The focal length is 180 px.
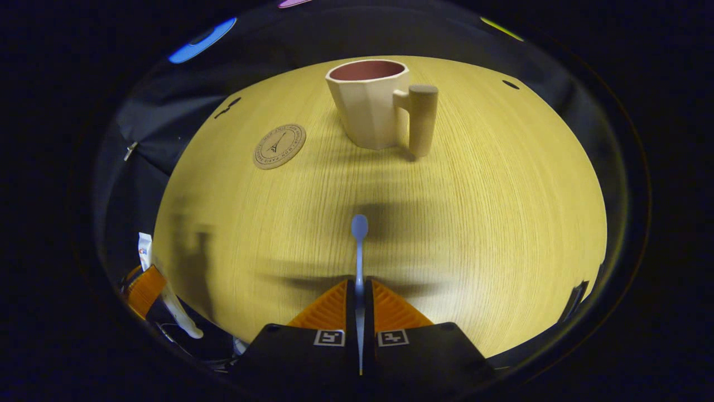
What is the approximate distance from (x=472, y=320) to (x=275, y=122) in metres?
0.424

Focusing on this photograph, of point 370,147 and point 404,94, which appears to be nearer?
point 404,94

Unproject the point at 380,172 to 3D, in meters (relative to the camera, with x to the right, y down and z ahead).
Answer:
(0.026, -0.042, 0.188)

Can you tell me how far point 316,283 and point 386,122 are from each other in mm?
192

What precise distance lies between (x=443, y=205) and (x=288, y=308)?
0.656ft

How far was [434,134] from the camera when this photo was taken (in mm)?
194

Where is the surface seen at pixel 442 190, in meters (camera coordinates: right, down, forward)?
(0.087, -0.018, 0.167)

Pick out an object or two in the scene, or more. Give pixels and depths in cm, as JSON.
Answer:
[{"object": "beige cup", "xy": [371, 103], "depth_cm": 13.5}, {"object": "round cork coaster", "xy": [279, 146], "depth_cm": 23.8}, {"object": "pale blue toothbrush", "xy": [359, 245], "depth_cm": 16.0}, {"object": "wooden table", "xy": [474, 223], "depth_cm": 14.8}]

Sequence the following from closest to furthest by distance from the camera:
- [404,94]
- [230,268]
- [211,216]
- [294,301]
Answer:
[404,94] → [294,301] → [230,268] → [211,216]

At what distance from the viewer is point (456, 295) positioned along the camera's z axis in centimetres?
12.8

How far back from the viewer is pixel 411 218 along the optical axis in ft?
0.536

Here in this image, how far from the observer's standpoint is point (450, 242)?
148mm

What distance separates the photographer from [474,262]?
135 mm

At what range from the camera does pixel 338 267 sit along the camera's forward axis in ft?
0.525

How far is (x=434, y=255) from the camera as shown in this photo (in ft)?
0.481

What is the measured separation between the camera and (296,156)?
22.2 centimetres

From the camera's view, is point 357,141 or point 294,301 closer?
point 294,301

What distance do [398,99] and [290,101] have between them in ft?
0.899
